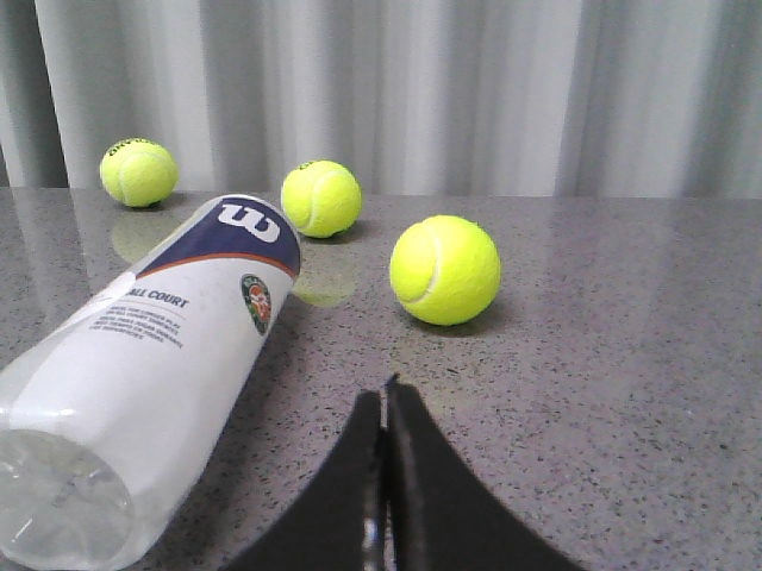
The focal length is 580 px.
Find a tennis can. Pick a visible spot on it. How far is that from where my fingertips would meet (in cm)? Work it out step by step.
Where the fingertips would meet: at (392, 432), depth: about 11.7 cm
Tennis can: at (168, 358), depth: about 20.3 cm
Forward = object depth - fingertip depth = 20.3 - 11.7 = 8.6 cm
Right of the fingertips: about -7.5 cm
Down from the fingertips: about -0.2 cm
Distance = sqrt(forward^2 + right^2 + down^2) = sqrt(8.6^2 + (-7.5)^2 + (-0.2)^2) = 11.4 cm
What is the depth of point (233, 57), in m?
0.62
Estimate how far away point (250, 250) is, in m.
0.29
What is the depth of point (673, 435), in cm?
27.0
